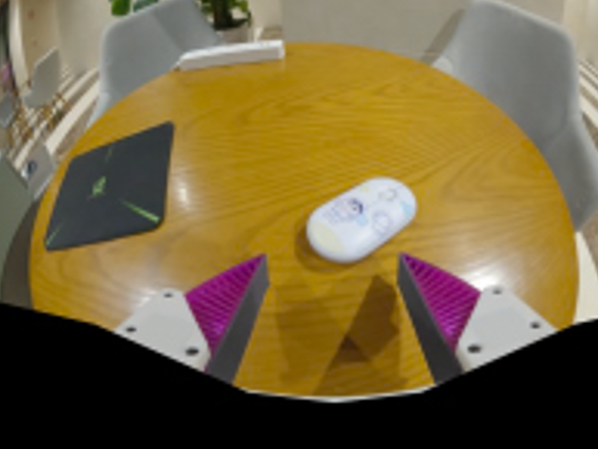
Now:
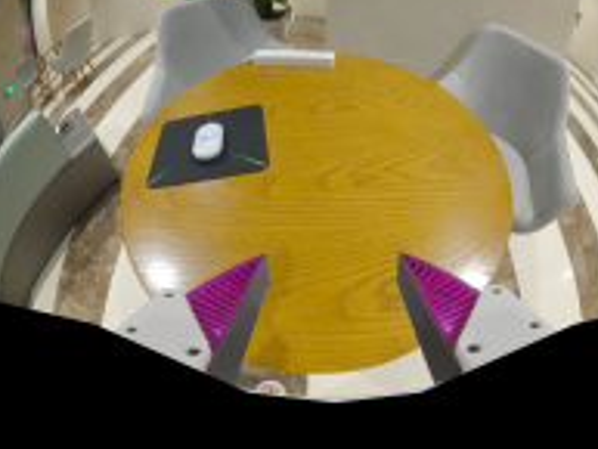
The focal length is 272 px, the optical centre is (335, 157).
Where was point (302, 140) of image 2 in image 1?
[220, 171]
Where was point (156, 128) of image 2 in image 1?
[63, 168]
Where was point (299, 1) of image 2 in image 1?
[263, 9]
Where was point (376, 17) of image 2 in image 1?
[342, 1]
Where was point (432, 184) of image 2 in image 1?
[453, 226]
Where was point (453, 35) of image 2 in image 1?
[436, 15]
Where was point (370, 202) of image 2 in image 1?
[337, 285]
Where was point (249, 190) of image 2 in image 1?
[136, 264]
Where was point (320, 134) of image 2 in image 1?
[250, 157]
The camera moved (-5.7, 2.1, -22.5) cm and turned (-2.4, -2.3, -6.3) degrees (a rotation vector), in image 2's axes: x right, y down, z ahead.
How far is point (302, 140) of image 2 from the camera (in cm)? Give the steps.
Same point in image 1: (220, 171)
Lens distortion: too large to triangulate
Depth by eye ≈ 52.6 cm
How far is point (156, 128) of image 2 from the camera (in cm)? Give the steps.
Same point in image 1: (63, 168)
Lens distortion: too large to triangulate
Depth by eye ≈ 53.2 cm
